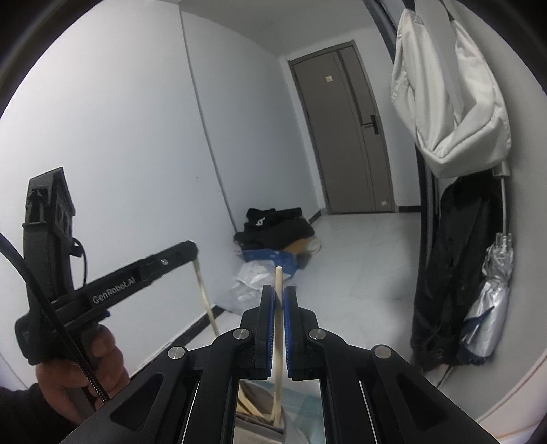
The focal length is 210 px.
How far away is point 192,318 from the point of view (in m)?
1.132

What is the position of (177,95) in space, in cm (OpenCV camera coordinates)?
(-63.4, -88.7, 98.6)

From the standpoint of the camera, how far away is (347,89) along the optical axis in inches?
70.15

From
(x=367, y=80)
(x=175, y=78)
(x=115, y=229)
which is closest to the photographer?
(x=115, y=229)

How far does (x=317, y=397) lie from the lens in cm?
30.8

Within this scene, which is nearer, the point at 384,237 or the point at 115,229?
the point at 115,229

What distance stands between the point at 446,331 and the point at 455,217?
0.710 ft

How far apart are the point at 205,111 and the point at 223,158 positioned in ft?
1.201

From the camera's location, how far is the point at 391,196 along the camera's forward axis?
2.095 meters

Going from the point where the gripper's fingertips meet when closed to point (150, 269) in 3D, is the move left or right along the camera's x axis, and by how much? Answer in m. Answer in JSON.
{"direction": "left", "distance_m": 0.094}

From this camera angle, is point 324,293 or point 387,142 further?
point 387,142

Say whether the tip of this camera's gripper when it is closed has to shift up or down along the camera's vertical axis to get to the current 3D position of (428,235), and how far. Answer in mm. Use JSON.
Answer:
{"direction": "up", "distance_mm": 45}

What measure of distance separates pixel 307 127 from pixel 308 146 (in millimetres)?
223

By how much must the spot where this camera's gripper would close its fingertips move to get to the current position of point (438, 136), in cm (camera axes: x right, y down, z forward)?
(23.0, -18.3, 8.5)

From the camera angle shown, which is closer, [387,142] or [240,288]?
[240,288]

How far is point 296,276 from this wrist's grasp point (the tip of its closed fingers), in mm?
1412

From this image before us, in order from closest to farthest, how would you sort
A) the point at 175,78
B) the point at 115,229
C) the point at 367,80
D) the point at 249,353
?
1. the point at 249,353
2. the point at 115,229
3. the point at 175,78
4. the point at 367,80

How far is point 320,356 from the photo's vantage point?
71mm

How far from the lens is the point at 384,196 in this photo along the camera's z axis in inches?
84.45

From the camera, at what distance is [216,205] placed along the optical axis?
4.291 ft

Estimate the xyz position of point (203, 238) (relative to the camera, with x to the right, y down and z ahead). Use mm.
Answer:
(-458, 6, 1228)

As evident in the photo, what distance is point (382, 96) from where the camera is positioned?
5.350 ft

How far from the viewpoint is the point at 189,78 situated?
1024mm

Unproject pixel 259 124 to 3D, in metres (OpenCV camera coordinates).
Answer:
(-0.170, -0.992, 1.658)

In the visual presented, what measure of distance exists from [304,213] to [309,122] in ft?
3.575

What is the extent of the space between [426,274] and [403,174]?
6.750 feet

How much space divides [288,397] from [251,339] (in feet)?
1.197
